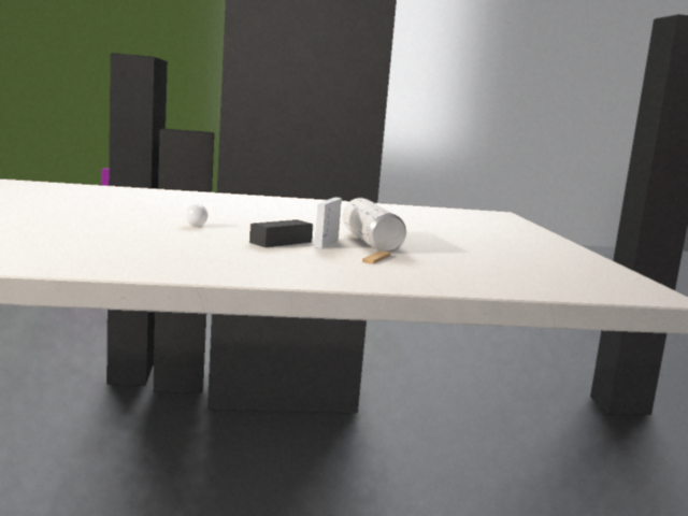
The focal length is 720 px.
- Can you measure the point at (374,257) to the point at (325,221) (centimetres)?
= 9
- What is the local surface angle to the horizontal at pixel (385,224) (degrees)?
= 89
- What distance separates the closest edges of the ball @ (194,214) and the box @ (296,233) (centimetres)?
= 10
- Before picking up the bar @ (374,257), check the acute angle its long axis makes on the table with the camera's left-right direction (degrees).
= 66
